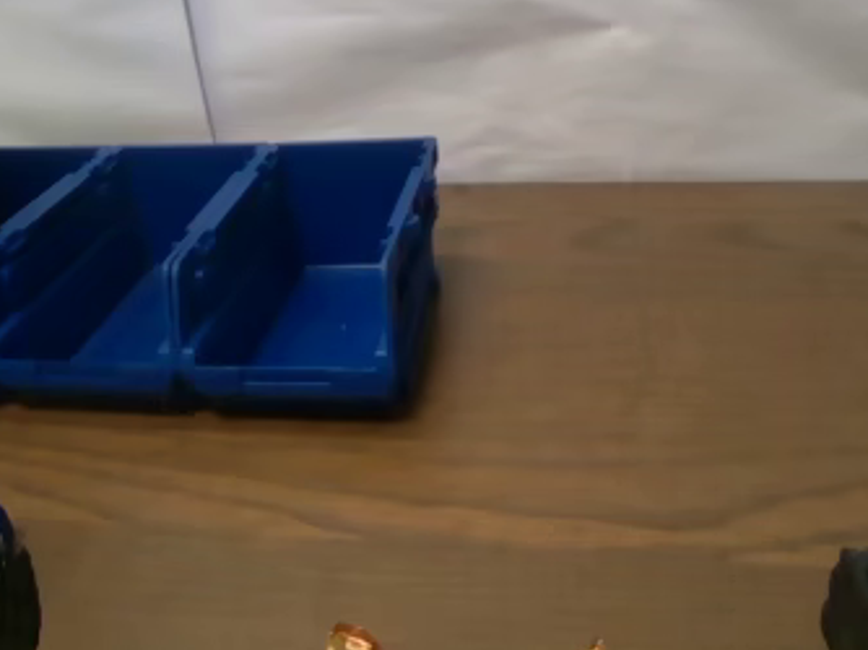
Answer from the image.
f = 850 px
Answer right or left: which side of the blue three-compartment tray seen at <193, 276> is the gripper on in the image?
Right

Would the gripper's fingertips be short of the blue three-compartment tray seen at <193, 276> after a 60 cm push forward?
No

